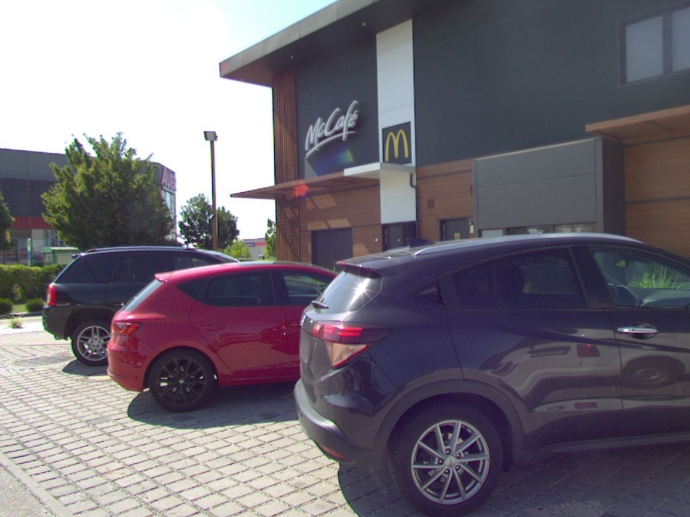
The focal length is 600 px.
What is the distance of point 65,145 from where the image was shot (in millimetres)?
24807

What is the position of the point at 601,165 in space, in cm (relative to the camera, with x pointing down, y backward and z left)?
(-204, -1327, -576)

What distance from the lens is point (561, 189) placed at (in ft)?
46.1

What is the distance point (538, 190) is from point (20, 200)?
55019 millimetres

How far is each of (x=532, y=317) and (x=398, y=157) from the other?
16.5 m

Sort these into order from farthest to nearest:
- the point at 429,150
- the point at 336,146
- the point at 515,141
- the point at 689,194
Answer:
the point at 336,146, the point at 429,150, the point at 515,141, the point at 689,194

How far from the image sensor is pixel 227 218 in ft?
247

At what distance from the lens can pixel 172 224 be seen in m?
25.7

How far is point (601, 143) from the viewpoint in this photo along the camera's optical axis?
43.5 ft

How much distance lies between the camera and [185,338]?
5.91 metres

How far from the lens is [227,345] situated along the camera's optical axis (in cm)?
598

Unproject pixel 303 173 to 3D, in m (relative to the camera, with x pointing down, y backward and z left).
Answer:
(-3.21, -23.32, 1.61)

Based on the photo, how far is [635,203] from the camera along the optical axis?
45.3ft

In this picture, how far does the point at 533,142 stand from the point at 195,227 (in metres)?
49.6

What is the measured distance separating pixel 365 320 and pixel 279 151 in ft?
71.5

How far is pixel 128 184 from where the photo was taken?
79.9ft

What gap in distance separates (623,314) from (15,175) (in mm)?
62483

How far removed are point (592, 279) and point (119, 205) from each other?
2230cm

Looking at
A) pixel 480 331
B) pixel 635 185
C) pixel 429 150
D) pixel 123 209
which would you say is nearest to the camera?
pixel 480 331

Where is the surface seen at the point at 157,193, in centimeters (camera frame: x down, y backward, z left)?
(-276, -2635, 820)

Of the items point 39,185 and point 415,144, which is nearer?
point 415,144

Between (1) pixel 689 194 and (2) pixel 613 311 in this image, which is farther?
(1) pixel 689 194

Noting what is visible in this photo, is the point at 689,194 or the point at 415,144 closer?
the point at 689,194
